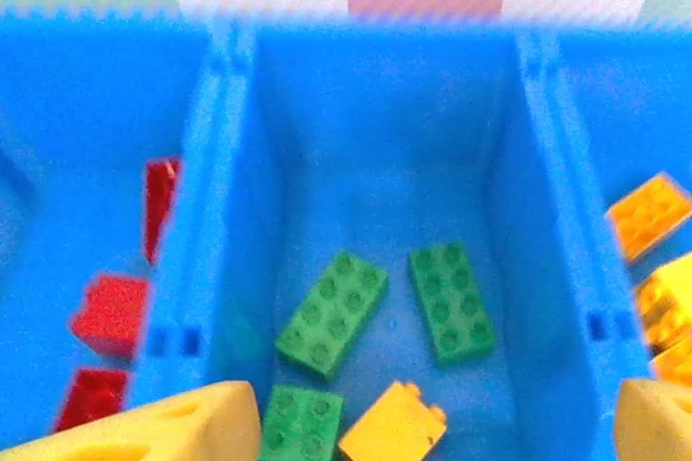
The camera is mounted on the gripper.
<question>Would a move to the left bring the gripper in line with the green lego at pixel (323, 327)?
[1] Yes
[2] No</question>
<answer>1</answer>
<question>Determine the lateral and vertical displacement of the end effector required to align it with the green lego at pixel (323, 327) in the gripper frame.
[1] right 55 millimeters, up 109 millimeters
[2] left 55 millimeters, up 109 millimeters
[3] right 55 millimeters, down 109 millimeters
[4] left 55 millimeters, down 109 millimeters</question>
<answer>4</answer>
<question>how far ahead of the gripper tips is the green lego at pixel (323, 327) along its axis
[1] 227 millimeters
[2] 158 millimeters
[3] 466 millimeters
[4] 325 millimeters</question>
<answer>2</answer>
